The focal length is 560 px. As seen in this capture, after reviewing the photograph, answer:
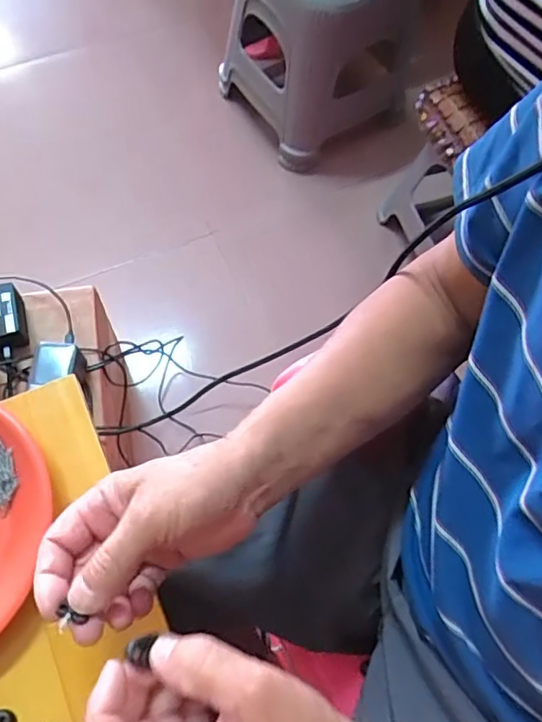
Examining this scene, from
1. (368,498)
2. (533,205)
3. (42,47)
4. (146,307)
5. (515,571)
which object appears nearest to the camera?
(533,205)

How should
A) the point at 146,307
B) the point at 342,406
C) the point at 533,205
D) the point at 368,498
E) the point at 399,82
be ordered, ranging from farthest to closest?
the point at 399,82, the point at 146,307, the point at 368,498, the point at 342,406, the point at 533,205

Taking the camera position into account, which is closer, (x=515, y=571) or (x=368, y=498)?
(x=515, y=571)

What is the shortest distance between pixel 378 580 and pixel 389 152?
1.007m

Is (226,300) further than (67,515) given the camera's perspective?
Yes

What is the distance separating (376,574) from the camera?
479mm

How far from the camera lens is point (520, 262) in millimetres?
315

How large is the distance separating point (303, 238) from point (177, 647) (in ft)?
3.103

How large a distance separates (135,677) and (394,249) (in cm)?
108.5

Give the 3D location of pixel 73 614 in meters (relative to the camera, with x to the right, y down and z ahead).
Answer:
(-0.105, 0.134, 0.292)

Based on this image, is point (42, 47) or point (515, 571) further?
point (42, 47)

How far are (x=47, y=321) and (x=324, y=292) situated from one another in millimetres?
622

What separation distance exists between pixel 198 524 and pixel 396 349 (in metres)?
0.188

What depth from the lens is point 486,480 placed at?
1.183 ft

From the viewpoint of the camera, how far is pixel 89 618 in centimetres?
29.4

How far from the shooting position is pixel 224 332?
1136mm

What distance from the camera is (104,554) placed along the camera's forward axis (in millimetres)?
296

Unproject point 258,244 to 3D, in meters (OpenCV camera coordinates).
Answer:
(-0.025, -0.229, 1.099)

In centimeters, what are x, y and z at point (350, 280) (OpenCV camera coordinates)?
(17.0, -17.4, 121.5)

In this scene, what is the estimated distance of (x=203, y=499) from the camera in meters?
0.310

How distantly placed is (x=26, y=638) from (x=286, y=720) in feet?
0.673

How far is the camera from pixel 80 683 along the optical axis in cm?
36.4

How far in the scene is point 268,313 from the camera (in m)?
1.160
